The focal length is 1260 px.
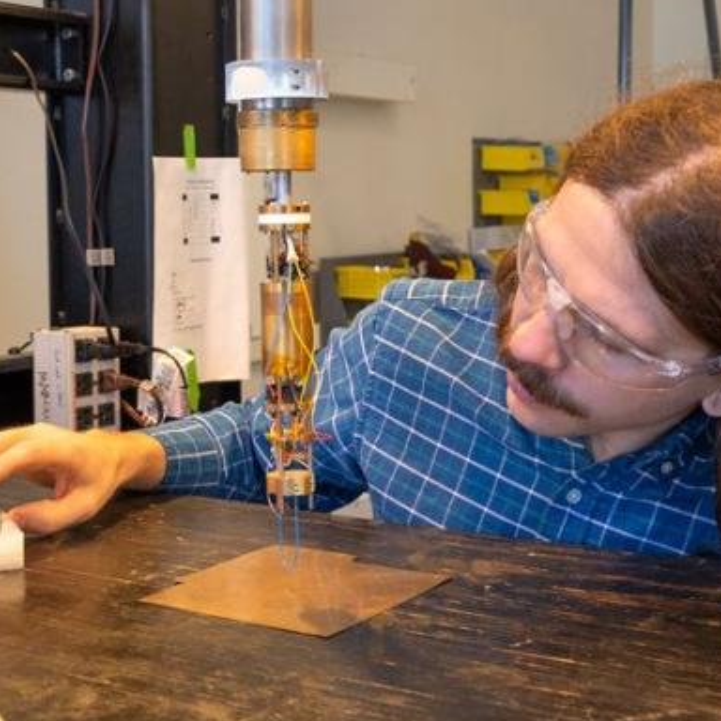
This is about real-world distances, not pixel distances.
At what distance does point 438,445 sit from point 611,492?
17cm

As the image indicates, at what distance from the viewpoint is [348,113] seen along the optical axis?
3.58 meters

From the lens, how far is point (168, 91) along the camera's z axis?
5.78 feet

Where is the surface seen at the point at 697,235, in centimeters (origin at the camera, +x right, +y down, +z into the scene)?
(26, -10, 97)

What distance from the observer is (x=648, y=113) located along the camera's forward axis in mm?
1059

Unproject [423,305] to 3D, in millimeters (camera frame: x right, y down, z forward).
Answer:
(65, -57, 1303)

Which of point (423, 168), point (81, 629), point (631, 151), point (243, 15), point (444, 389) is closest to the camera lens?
point (243, 15)

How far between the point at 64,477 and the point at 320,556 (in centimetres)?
25

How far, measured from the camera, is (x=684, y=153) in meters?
1.00

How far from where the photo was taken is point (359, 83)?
136 inches

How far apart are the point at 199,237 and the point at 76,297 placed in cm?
20

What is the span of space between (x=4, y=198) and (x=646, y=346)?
1766mm

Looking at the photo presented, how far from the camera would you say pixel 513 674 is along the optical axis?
28.7 inches

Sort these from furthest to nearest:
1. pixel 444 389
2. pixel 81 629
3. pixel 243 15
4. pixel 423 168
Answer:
pixel 423 168
pixel 444 389
pixel 81 629
pixel 243 15

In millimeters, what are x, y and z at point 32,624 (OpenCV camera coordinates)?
(-215, 173, 843)

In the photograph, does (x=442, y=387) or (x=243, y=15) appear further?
(x=442, y=387)

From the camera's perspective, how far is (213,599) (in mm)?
878

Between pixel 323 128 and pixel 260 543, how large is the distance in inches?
103

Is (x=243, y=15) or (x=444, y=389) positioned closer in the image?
(x=243, y=15)

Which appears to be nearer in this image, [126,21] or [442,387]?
[442,387]

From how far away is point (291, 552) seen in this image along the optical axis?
984 mm

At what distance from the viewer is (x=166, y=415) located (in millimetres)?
1733

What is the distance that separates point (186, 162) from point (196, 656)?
113 cm
